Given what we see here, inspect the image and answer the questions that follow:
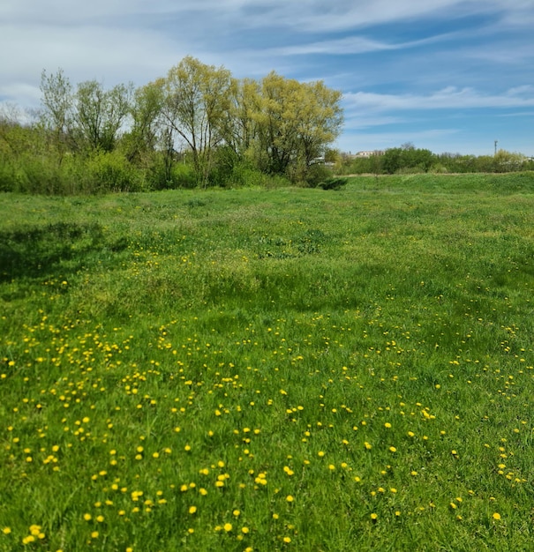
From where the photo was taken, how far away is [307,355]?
582 centimetres

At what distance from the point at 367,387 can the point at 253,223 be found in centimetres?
1065

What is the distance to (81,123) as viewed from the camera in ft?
117

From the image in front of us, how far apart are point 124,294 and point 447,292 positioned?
7027mm

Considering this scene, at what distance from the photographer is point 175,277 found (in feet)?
26.7

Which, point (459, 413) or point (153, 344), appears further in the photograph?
point (153, 344)

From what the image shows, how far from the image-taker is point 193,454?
369 centimetres

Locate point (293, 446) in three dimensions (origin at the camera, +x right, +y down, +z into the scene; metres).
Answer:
(0.27, 1.74, 3.92)

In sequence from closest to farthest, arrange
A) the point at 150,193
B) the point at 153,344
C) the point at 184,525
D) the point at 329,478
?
the point at 184,525 < the point at 329,478 < the point at 153,344 < the point at 150,193

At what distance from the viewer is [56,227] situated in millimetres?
11188

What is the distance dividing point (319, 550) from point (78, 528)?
1779 millimetres

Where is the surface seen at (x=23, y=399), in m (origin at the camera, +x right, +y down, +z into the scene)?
(-2.59, 1.32, 4.10)

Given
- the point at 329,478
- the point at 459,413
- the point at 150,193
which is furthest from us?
the point at 150,193

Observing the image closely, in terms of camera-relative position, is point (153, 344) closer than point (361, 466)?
No

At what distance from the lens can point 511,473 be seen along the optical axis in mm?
3736

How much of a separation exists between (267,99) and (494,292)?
135 ft

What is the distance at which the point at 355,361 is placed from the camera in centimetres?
577

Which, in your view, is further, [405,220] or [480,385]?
[405,220]

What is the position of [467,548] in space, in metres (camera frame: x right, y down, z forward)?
(1.55, 2.11, 2.98)

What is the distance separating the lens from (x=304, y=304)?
25.9 feet

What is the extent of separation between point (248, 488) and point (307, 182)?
163 feet

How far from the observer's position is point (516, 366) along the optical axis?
5895mm

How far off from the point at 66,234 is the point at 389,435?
9.66 m
